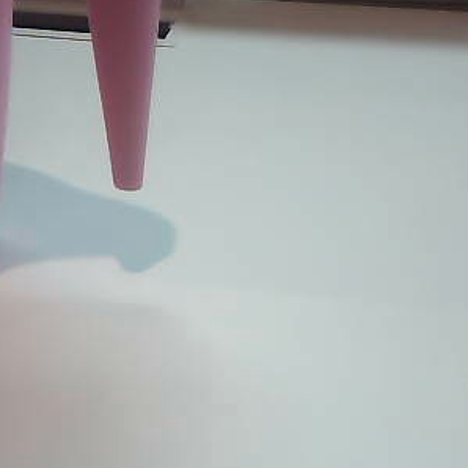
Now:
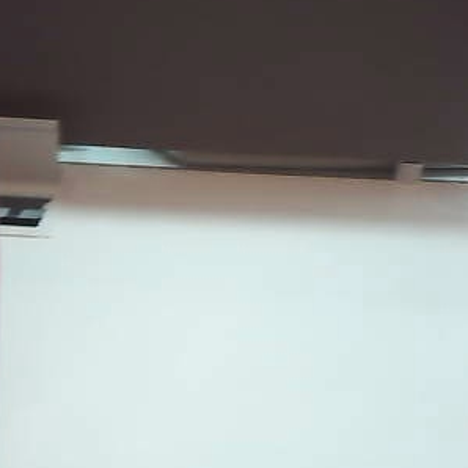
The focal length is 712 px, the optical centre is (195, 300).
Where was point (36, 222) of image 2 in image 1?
[164, 35]
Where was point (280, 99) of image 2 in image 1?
out of view
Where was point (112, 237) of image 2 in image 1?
[231, 49]
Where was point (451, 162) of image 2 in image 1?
out of view
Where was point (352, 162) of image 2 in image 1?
out of view
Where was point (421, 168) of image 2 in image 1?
out of view
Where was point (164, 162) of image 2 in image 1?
out of view
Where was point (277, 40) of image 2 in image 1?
out of view
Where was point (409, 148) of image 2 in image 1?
out of view
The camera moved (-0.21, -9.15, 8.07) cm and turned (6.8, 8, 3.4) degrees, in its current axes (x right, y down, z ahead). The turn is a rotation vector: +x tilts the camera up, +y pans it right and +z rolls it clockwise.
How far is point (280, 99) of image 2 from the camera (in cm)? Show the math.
Match in image 1: out of view, so can't triangulate
Depth by eye ~ 63.4 cm
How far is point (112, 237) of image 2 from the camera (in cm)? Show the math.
Match in image 1: (231, 49)
Lens distortion: small
Corrected for the turn = (231, 49) rotated by (-6.8, -8, -3.4) degrees = (120, 141)
Disparity in y = 141 - 237 = -96 px
Pixels from centre = 141 - 300 = -159 px
Depth = (focal length * move down - pixels from centre * move ahead) / disparity = (712 * (-9.15) - (-159) * 8.07) / (-96) = (-6514.8 - (-1283.13)) / (-96) = -5231.67 / (-96) = 54.5 cm
